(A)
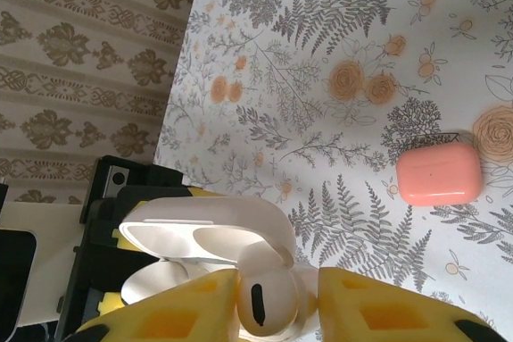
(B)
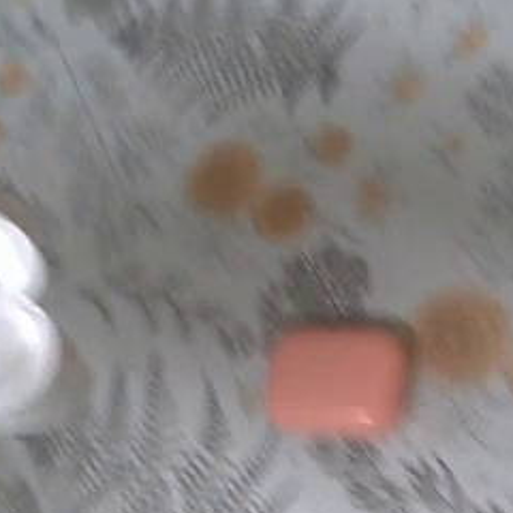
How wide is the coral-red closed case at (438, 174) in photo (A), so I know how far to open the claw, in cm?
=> About 5.8 cm
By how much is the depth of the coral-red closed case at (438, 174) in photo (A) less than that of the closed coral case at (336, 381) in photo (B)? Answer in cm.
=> 8.3 cm
